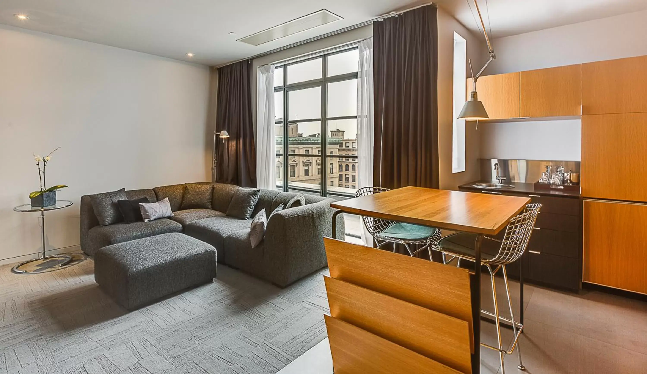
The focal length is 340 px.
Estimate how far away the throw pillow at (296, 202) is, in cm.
380.3
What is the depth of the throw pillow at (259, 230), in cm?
337.3
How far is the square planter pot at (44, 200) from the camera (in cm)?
375.6
